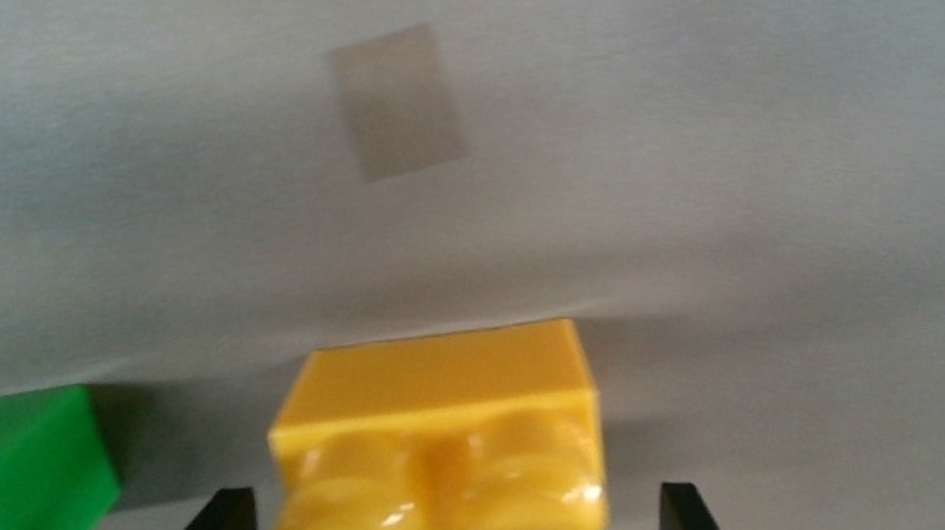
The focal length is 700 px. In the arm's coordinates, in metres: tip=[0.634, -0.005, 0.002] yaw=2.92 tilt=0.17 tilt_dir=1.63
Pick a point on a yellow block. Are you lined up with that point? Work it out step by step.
Yellow block: at (446, 473)
Where the gripper would land: (461, 473)
Offset right in the picture ≈ -0.001 m
Offset up in the picture ≈ 0.024 m
Picture right, in the arm's axes = (cos(yaw), sin(yaw)) = (cos(2.92), sin(2.92)) = (-0.976, 0.220)
Picture up, in the arm's axes = (-sin(yaw), cos(yaw)) = (-0.220, -0.976)
Move = offset right × picture right + offset up × picture up = -0.001 × (-0.976, 0.220) + 0.024 × (-0.220, -0.976) = (-0.004, -0.024) m
Goal = tip + move = (0.634, -0.005) + (-0.004, -0.024) = (0.630, -0.029) m
Distance to move = √((-0.004)² + (-0.024)²) = 0.024 m
Lined up (within 0.02 m)? 0.024 ≥ 0.02, so no
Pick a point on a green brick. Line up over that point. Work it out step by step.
Green brick: at (4, 520)
Where the gripper would land: (461, 473)
Offset right in the picture ≈ -0.086 m
Offset up in the picture ≈ 0.018 m (as if seen from straight overhead; perspective puts the point's pixel below the landing spot)
Picture right, in the arm's axes = (cos(yaw), sin(yaw)) = (cos(2.92), sin(2.92)) = (-0.976, 0.220)
Picture up, in the arm's axes = (-sin(yaw), cos(yaw)) = (-0.220, -0.976)
Move = offset right × picture right + offset up × picture up = -0.086 × (-0.976, 0.220) + 0.018 × (-0.220, -0.976) = (0.080, -0.036) m
Goal = tip + move = (0.634, -0.005) + (0.080, -0.036) = (0.714, -0.041) m
Distance to move = √(0.080² + (-0.036)²) = 0.088 m
Lined up to begin with (within 0.02 m)? 0.088 ≥ 0.02, so no
